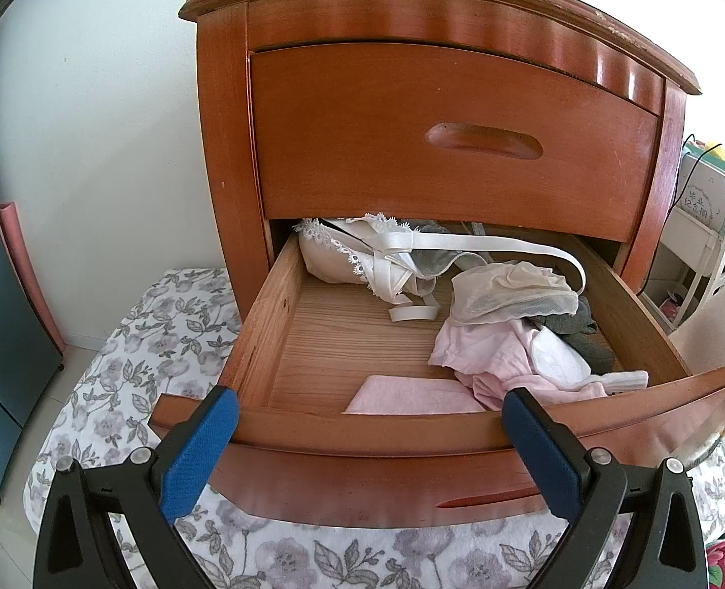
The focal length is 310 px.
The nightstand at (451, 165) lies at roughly 0.230 m from the camera.
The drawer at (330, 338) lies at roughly 0.288 m from the camera.
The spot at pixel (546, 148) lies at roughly 0.210 m from the camera.
